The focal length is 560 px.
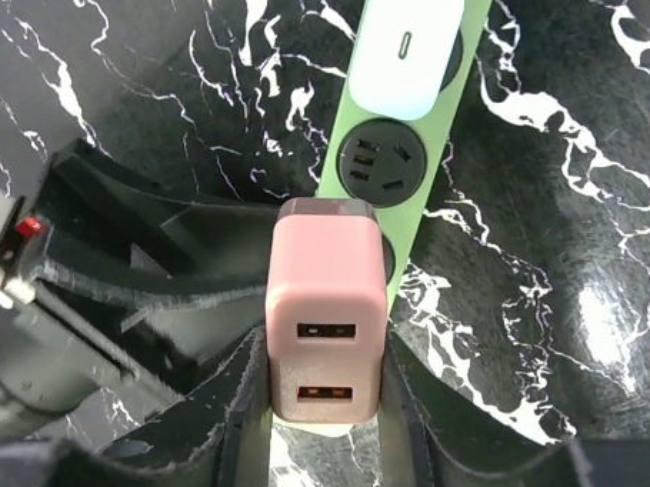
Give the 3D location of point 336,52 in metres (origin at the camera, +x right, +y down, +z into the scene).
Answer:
(0.005, -0.087, 0.259)

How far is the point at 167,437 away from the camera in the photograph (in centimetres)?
7.7

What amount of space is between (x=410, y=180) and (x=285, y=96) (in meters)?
0.081

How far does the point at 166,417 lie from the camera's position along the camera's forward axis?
0.087 meters

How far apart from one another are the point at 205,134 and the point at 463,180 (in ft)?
0.434

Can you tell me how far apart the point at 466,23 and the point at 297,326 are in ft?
0.481

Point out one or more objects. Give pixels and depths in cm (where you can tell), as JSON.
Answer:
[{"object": "plug", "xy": [325, 313], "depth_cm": 11.9}, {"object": "white adapter", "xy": [406, 34]}]

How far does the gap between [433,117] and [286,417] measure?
0.450ft

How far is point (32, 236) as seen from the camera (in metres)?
0.194

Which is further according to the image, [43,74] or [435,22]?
[43,74]

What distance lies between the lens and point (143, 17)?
0.939 feet

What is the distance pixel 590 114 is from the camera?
0.231 m

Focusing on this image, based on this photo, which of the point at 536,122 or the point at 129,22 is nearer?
the point at 536,122

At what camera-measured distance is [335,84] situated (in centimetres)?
26.3

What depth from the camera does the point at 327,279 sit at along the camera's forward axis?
11.8 centimetres

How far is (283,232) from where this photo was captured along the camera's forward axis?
13.1cm

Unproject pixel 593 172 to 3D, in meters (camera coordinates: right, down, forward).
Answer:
(0.114, -0.030, 0.236)
